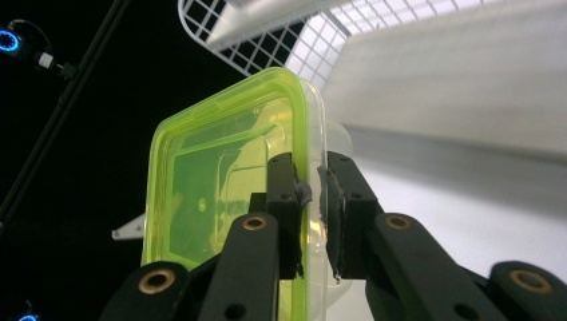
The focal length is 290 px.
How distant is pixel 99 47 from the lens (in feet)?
3.32

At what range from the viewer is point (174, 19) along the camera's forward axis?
1095mm

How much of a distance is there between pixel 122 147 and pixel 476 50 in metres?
1.13

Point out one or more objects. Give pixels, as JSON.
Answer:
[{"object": "green-lidded box", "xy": [215, 175]}]

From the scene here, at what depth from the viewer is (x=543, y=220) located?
206 millimetres

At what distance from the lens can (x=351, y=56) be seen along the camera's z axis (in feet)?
1.44

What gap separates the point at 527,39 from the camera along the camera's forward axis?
0.25 meters

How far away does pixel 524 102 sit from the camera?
0.23 meters

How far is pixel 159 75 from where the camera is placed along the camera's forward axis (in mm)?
1109

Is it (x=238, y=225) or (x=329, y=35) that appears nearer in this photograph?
(x=238, y=225)

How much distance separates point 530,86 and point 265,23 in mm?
221

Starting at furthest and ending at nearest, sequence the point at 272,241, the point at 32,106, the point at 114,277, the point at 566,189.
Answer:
the point at 114,277 → the point at 32,106 → the point at 566,189 → the point at 272,241

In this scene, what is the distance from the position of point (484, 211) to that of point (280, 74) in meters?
0.21

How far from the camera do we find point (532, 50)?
24.3 cm

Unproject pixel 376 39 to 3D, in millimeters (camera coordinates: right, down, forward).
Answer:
(133, -172, 409)

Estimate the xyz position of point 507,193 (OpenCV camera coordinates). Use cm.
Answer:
(18.0, 2.6, 22.9)

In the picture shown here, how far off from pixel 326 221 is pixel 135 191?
1196 millimetres

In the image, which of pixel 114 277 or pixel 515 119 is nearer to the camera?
pixel 515 119
